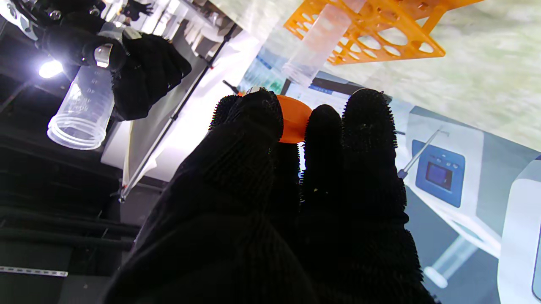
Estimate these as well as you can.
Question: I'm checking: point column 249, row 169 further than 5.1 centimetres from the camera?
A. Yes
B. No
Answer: A

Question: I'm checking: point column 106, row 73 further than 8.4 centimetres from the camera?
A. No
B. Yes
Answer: B

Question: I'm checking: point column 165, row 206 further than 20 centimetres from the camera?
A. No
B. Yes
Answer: A

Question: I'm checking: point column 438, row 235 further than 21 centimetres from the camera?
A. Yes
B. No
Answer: A

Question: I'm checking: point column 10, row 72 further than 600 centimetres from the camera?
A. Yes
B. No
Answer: B

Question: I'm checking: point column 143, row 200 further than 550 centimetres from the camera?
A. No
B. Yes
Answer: A

